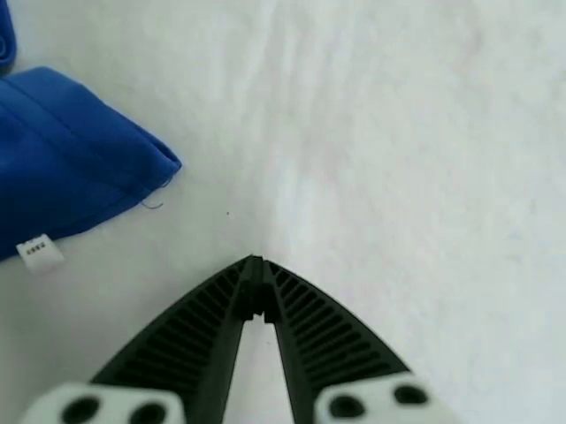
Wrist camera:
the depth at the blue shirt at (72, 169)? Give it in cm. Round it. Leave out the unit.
11
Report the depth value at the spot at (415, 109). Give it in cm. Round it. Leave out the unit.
13
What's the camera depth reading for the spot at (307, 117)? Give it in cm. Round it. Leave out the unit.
13
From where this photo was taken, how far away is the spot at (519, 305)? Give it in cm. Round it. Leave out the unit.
13
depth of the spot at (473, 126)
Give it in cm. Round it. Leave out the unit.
12
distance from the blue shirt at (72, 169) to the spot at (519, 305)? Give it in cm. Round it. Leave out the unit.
14
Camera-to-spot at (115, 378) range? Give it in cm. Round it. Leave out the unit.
8
